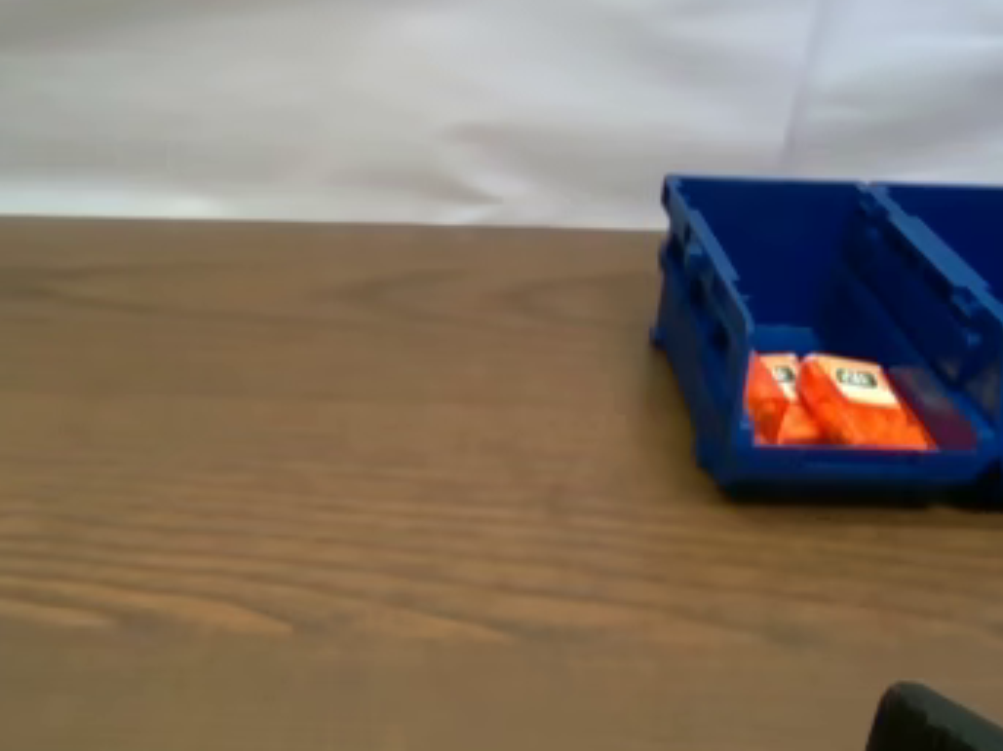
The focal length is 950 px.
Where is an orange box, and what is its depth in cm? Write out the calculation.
Position in the image: (849, 395)
Opposite edges: (798, 394), (911, 412)
Size in the image = √((911 − 798)² + (412 − 394)²) = 114 px
Physical size ≈ 4.4 cm
Depth = focal length × physical size / size in the image = 950 × 4.4 / 114 = 36.7 cm
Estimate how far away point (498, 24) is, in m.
0.539
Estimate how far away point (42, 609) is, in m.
0.325
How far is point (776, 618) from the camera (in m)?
0.327
